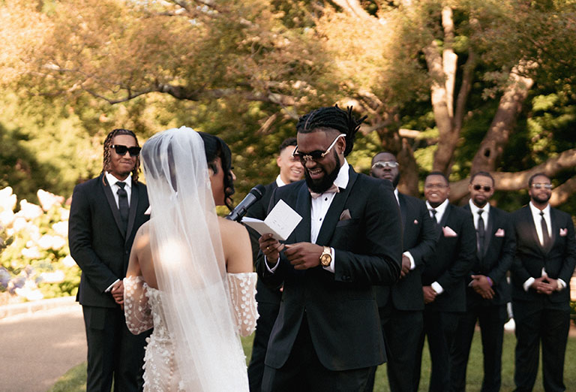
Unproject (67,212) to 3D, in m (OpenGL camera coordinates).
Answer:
(-4.40, -0.32, -15.28)

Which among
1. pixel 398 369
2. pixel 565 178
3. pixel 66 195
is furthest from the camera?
pixel 66 195

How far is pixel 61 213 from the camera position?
50.6 feet

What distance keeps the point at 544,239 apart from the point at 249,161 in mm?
9579

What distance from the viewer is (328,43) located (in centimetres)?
1368

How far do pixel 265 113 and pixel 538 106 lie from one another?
19.4 feet

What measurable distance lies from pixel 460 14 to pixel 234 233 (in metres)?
13.4

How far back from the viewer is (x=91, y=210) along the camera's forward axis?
249 inches

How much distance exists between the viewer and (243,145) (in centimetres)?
1748

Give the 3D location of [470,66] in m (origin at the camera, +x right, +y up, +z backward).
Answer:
(3.56, 2.52, -14.90)

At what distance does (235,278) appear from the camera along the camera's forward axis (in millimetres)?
3709

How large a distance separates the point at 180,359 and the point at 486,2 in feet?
33.7

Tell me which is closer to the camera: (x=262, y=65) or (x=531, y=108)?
(x=262, y=65)

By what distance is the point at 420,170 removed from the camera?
18469mm

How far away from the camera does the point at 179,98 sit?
15.4 meters

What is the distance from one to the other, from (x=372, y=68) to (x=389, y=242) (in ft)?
30.8

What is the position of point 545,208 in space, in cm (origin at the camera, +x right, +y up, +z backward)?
(298, -14, -882)

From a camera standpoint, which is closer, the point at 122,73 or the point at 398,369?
the point at 398,369

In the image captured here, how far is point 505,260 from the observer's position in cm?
850

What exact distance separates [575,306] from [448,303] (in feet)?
23.8

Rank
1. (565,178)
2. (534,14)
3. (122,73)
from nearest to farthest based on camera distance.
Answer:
1. (534,14)
2. (122,73)
3. (565,178)

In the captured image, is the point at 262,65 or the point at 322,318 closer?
the point at 322,318

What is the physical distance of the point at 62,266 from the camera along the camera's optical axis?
1480cm
